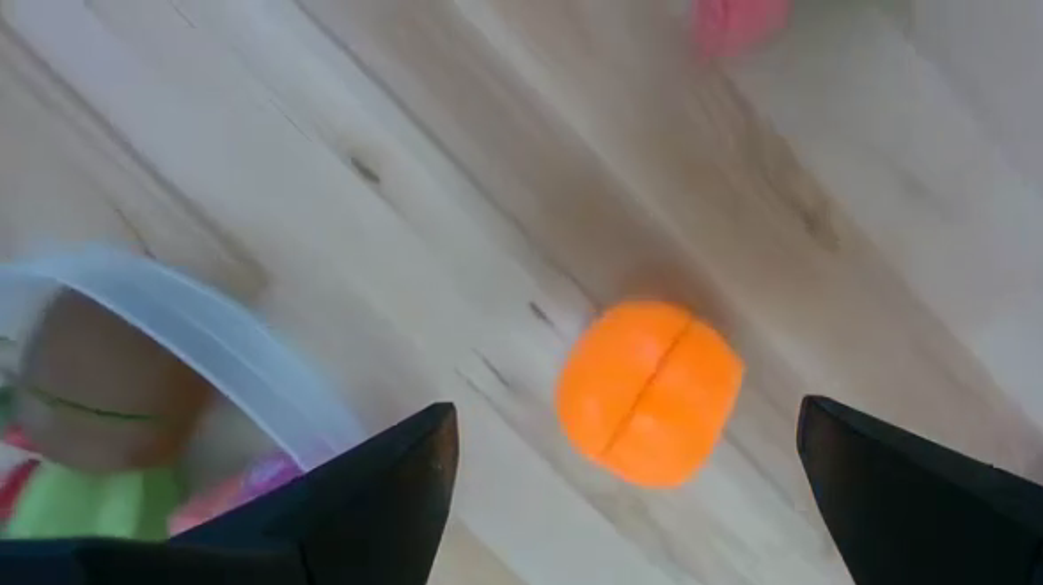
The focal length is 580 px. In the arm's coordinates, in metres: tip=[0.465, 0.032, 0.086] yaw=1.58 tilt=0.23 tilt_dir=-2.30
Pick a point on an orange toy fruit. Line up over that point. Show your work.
Orange toy fruit: at (650, 389)
Going straight down, the gripper lands at: (640, 366)
Offset right in the picture ≈ 0.002 m
Offset up in the picture ≈ -0.005 m
Picture right, in the arm's axes = (cos(yaw), sin(yaw)) = (cos(1.58), sin(1.58)) = (-0.009, 1.000)
Picture up, in the arm's axes = (-sin(yaw), cos(yaw)) = (-1.000, -0.009)
Move = offset right * picture right + offset up * picture up = 0.002 * (-0.009, 1.000) + (-0.005) * (-1.000, -0.009) = (0.005, 0.002) m
New position = tip + move = (0.465, 0.032) + (0.005, 0.002) = (0.470, 0.034) m
Length of the move = sqrt(0.005^2 + 0.002^2) = 0.005 m
Already lined up (within 0.02 m)? 0.005 < 0.02, so yes
